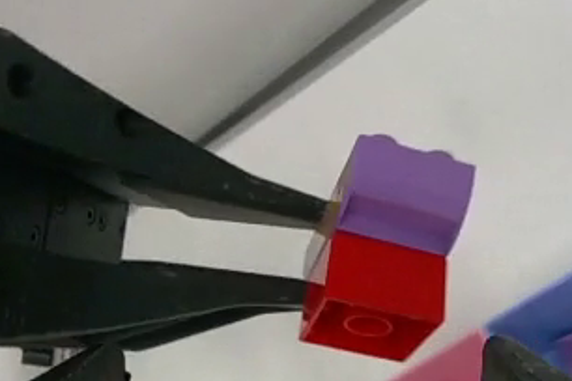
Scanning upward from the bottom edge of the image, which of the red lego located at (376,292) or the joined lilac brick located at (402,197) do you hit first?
the red lego

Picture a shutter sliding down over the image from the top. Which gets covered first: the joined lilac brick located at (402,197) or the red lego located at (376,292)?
the joined lilac brick

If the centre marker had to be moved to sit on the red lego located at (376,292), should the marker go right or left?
right

